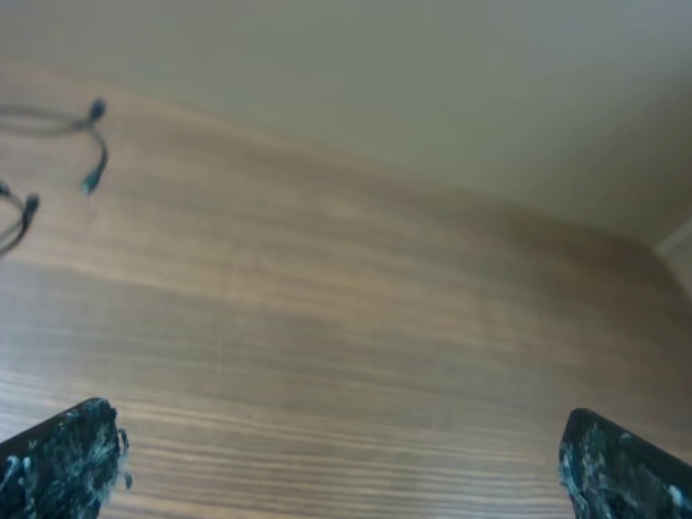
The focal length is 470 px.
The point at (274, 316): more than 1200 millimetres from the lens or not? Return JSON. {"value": false}
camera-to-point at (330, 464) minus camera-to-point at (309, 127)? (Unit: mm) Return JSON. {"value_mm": -364}
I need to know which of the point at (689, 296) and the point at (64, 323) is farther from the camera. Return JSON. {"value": "point at (689, 296)"}
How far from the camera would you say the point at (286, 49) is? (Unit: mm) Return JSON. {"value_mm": 708}
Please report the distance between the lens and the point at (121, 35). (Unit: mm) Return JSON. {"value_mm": 677}
